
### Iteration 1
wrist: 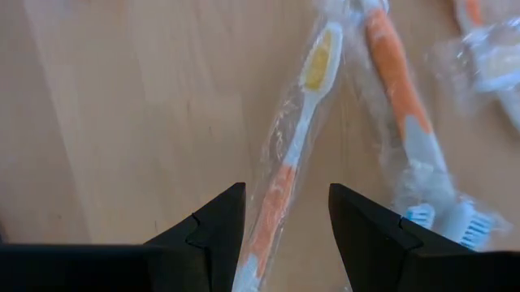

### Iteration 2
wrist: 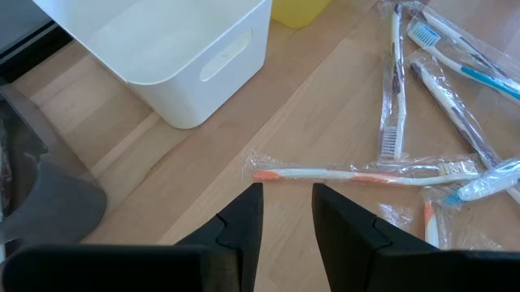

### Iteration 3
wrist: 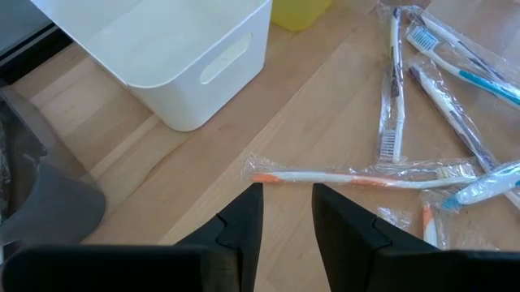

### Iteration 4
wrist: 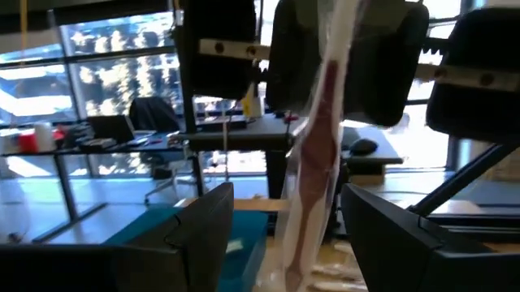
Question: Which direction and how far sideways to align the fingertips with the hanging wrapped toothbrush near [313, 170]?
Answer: Right: 0.3 inches

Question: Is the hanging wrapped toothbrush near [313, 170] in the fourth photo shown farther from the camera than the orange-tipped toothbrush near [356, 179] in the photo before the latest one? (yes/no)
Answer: No

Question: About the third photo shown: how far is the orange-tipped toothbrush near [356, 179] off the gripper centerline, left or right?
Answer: Right: 2.6 inches

